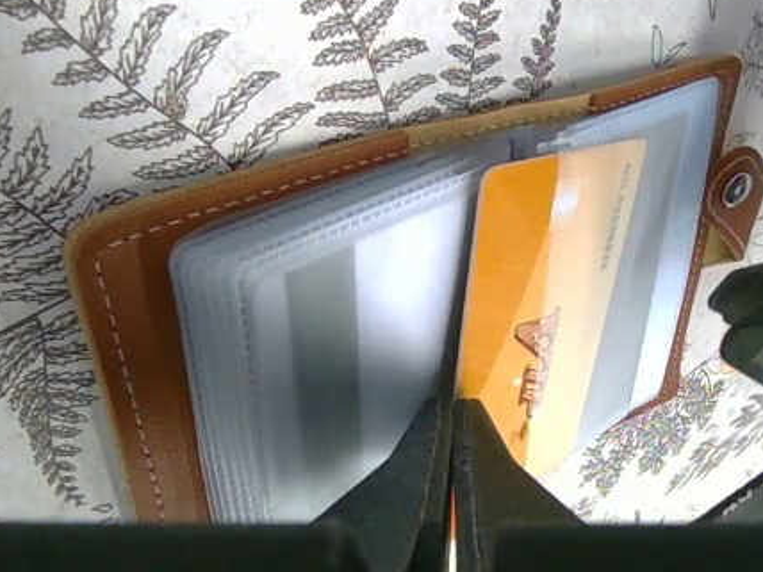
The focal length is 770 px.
Q: How far apart are the jaw tips and the gold VIP card?
Options: 94mm | 44mm
A: 44mm
